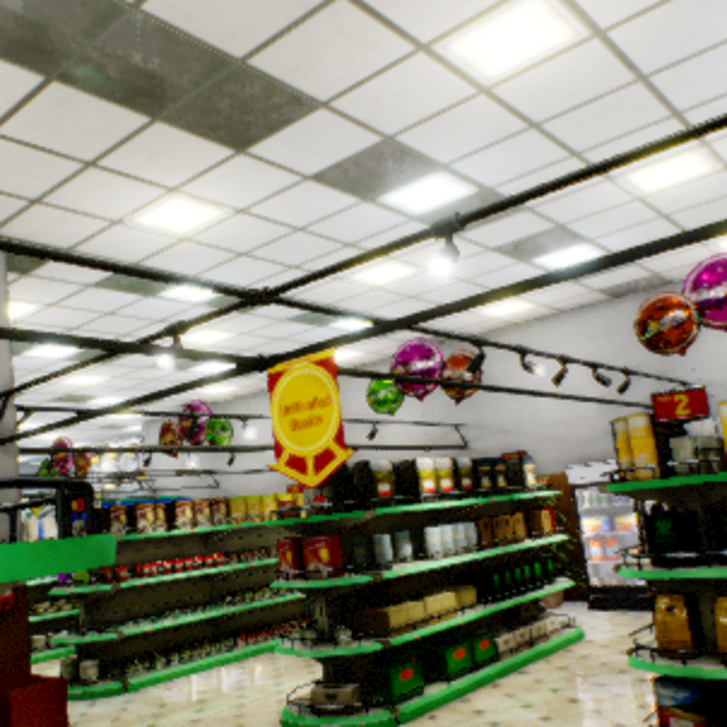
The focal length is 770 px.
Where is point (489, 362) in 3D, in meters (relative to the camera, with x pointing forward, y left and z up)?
(14.93, -2.28, -0.04)

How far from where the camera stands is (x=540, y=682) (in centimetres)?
797

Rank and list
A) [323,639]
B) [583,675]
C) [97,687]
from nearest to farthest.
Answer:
[323,639] → [583,675] → [97,687]

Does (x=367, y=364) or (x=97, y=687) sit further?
(x=367, y=364)

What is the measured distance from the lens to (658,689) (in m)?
5.24

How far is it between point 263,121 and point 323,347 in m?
2.41

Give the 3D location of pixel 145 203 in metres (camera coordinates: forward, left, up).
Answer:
(7.21, 2.09, 1.49)

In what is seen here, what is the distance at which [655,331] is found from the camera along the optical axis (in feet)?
25.4

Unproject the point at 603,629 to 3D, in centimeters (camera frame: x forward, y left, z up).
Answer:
(1070, -319, -366)

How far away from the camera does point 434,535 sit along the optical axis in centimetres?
802

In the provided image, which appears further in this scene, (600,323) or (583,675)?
(600,323)

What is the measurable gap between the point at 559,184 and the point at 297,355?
1780mm

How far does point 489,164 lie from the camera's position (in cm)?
760

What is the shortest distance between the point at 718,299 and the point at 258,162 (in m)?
4.33

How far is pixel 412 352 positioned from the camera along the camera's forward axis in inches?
370

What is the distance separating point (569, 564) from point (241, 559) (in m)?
5.72

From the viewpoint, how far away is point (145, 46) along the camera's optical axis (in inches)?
196

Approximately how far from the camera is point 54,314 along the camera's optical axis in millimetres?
10116

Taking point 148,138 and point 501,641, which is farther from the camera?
point 501,641

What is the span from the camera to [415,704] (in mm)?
6963

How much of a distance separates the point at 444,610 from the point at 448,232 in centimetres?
481

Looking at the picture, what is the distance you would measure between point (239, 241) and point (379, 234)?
5.25 feet

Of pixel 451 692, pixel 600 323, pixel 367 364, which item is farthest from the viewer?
pixel 367 364
